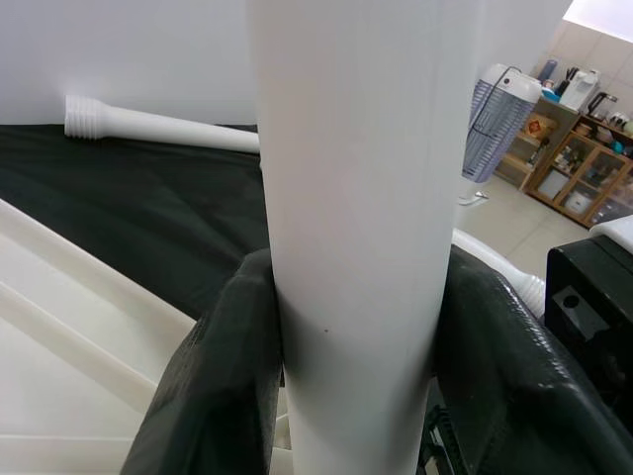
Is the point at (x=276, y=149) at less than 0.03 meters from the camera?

No

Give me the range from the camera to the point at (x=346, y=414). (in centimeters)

Roughly 7.9 centimeters

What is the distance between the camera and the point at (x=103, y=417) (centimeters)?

Roughly 23.3 centimeters

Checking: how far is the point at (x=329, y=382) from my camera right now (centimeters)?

Roughly 7.6 centimeters

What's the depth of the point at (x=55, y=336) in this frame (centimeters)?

Roughly 26.7 centimeters

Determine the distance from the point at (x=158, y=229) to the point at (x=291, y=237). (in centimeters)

Roughly 39.7 centimeters

